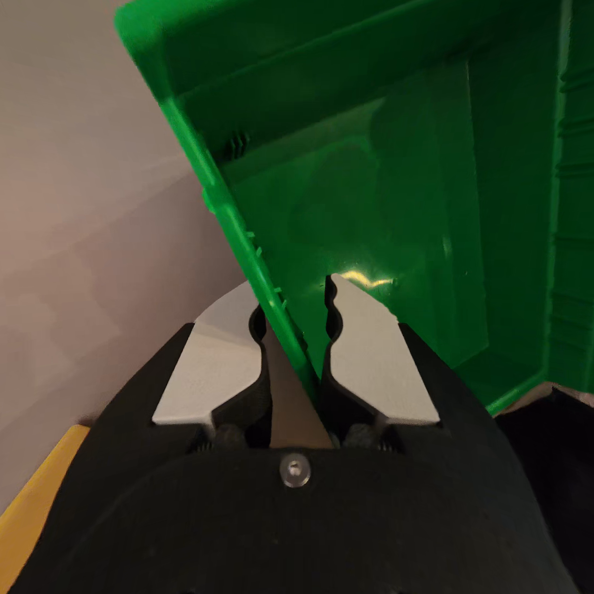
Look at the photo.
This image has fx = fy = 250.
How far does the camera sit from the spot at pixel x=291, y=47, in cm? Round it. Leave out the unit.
7
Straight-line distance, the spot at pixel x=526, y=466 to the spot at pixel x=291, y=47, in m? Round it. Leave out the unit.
0.45
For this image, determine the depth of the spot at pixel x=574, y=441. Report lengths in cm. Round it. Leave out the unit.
29
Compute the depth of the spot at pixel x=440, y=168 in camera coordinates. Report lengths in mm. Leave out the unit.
181
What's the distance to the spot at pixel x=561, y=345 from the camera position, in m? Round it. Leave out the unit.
0.21
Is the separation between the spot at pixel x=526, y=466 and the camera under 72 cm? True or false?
true
